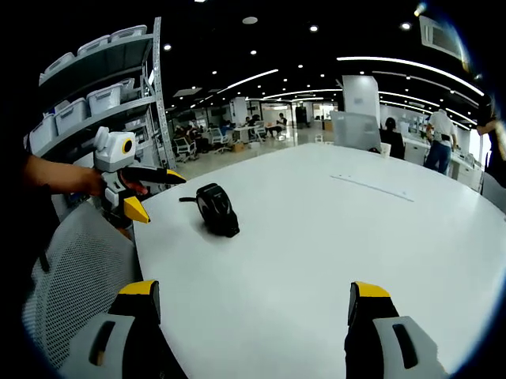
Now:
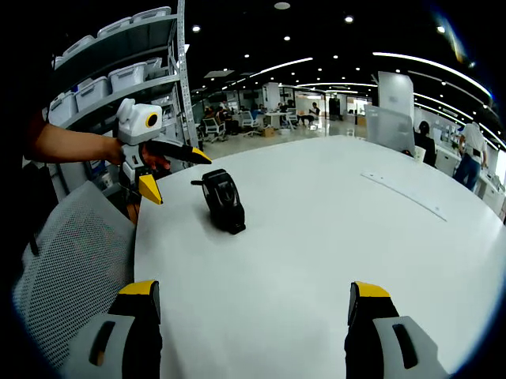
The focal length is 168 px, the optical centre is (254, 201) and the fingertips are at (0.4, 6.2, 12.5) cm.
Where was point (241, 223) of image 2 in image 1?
[236, 226]
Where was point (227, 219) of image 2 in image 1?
[224, 225]
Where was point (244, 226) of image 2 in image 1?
[239, 229]
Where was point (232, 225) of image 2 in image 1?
[229, 229]
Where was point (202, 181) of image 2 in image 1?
[196, 196]
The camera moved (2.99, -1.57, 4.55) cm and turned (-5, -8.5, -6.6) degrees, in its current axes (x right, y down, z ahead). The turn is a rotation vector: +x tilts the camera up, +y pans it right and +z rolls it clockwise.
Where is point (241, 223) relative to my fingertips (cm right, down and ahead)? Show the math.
In image 1: (236, 226)
Lens distortion: small
Without the rotation = (236, 226) rotated by (5, 8.5, 6.6) degrees = (259, 210)
Parallax in x = 259 − 241 = 18 px
Pixels from centre = 259 − 254 = 5 px
Depth = (focal length × move right − pixels from centre × move ahead) ÷ parallax = (168 × 2.99 − 5 × 4.55) ÷ 18 = (502.32 − 22.75) ÷ 18 = 479.57 ÷ 18 = 26.6 cm
Right of the camera = (x − centre x) × depth ÷ focal length = (241 − 254) × 26.6 ÷ 168 = -2.1 cm
Down from the camera = (y − centre y) × depth ÷ focal length = (223 − 201) × 26.6 ÷ 168 = 3.5 cm
From the fingertips = (right, down, depth) − fingertips = (-2.1, 3.5, 26.6) − (0.4, 6.2, 12.5) = (-2.5, -2.7, 14.1) cm
Would the fingertips close on that exact spot? no
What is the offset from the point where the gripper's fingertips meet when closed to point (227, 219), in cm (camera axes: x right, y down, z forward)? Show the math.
In image 1: (224, 225)
Lens distortion: small
Without the rotation = (224, 225) rotated by (5, 8.5, 6.6) degrees = (248, 208)
Parallax in x = 248 − 227 = 21 px
Pixels from centre = 248 − 254 = -6 px
Depth = (focal length × move right − pixels from centre × move ahead) ÷ parallax = (168 × 2.99 − (-6) × 4.55) ÷ 21 = (502.32 − (-27.3)) ÷ 21 = 529.62 ÷ 21 = 25.2 cm
Right of the camera ≈ -4.2 cm
Down from the camera ≈ 2.8 cm
From the fingertips = (right, down, depth) − fingertips = (-4.2, 2.8, 25.2) − (0.4, 6.2, 12.5) = (-4.6, -3.4, 12.7) cm
Would the fingertips close on that exact spot? no
